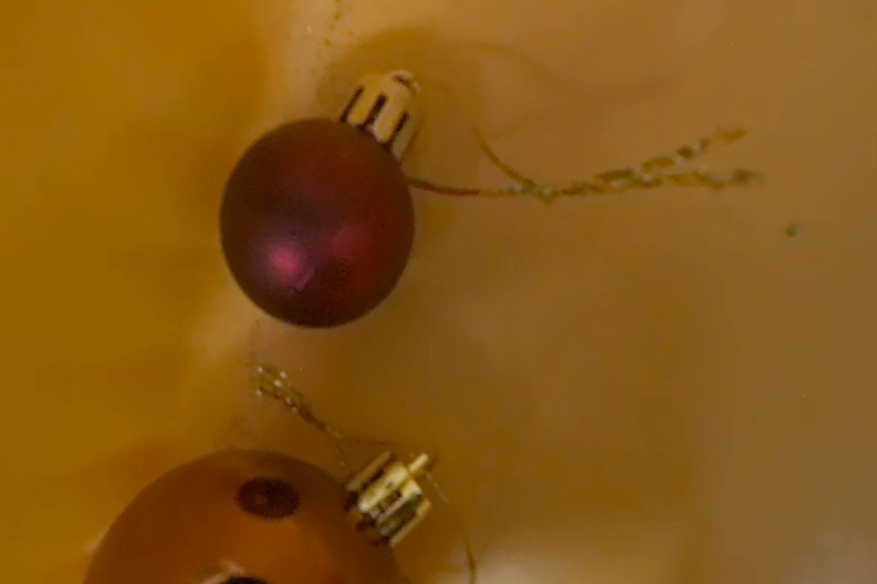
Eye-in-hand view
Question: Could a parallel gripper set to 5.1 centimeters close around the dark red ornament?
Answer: yes

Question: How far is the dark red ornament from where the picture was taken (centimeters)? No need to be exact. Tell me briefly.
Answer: Approximately 10 centimeters.

